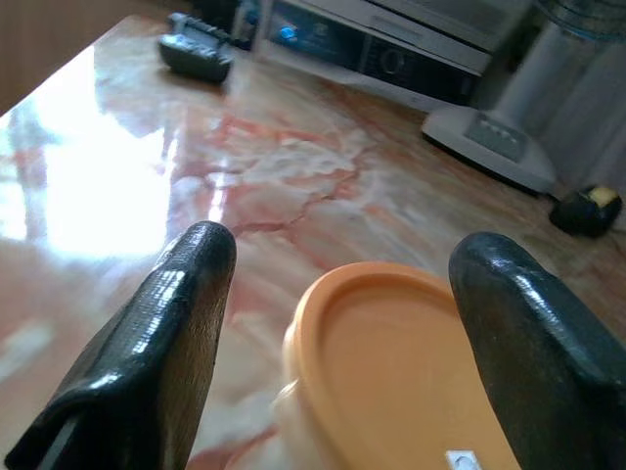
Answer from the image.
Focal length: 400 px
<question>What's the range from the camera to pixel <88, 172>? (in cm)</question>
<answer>approx. 27.7 centimetres</answer>
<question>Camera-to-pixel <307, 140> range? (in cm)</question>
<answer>approx. 47.7 centimetres</answer>
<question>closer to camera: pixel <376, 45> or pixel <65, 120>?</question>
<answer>pixel <65, 120></answer>
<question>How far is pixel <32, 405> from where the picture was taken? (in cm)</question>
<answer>approx. 15.2 centimetres</answer>
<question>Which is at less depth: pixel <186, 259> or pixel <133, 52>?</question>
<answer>pixel <186, 259></answer>
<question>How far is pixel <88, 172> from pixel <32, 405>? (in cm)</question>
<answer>approx. 17.4 centimetres</answer>
